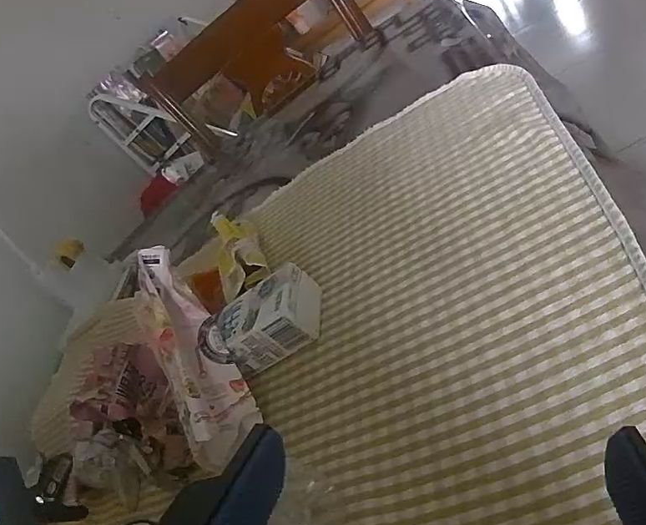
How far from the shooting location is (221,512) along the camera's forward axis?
0.084 meters

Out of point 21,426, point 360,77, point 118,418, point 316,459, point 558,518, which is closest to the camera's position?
point 558,518

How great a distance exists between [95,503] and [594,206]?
52.9cm

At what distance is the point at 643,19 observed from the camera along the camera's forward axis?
1.586 meters

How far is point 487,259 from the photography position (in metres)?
0.291

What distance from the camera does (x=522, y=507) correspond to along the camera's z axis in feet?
0.613

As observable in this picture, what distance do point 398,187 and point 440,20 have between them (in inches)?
13.74

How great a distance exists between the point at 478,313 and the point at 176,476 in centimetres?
26.1

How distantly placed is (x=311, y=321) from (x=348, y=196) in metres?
0.144

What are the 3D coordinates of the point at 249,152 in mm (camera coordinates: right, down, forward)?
(-118, -170, 787)

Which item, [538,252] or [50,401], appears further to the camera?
[50,401]

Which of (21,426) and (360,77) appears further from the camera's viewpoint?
(21,426)

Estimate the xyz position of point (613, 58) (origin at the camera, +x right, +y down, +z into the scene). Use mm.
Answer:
(1018, -786, 1560)

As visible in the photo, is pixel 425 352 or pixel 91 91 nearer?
pixel 425 352

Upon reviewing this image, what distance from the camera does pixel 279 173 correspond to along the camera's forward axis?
63.1cm

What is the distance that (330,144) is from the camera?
22.69 inches

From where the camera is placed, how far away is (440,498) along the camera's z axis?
0.714 feet

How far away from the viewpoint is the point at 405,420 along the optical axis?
10.32 inches

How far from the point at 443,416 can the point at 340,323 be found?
0.121 meters

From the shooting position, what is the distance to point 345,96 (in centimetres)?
65.3

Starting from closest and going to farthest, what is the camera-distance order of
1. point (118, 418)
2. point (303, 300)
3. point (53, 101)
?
point (303, 300) → point (118, 418) → point (53, 101)

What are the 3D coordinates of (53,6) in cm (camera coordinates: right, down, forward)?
(-92.1, -82.1, 135.2)

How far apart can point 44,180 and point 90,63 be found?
1.785 feet
